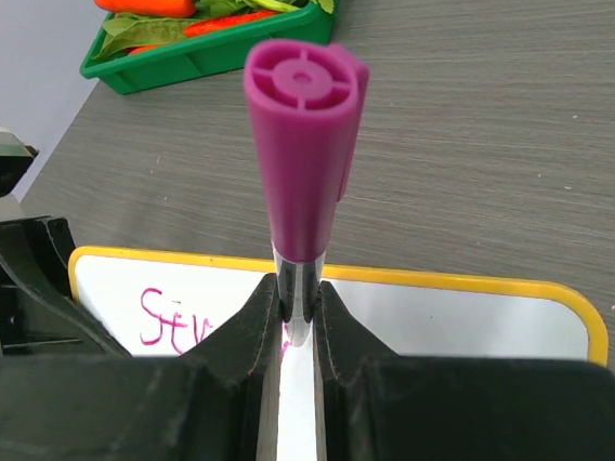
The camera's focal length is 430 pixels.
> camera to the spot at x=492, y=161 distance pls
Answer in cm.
Looks like 34 centimetres.
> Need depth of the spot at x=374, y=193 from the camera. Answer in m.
Close to 0.38 metres.
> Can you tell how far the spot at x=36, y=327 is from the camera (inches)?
It's about 11 inches away.
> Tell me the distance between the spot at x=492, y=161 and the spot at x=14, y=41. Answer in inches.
Somewhere around 26 inches.
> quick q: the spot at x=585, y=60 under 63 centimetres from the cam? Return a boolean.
True
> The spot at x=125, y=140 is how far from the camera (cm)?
About 58 centimetres.
